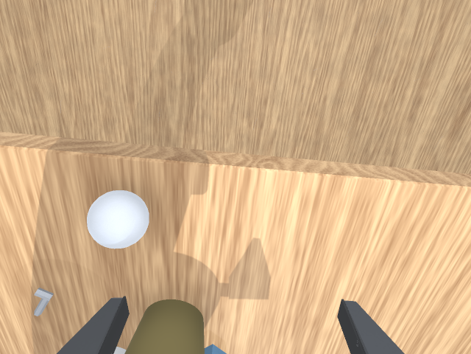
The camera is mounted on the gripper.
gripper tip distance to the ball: 114 mm
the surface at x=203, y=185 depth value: 224 mm
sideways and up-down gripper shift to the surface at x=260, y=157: 21 mm to the right, then 6 mm up
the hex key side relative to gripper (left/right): left
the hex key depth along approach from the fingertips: 117 mm
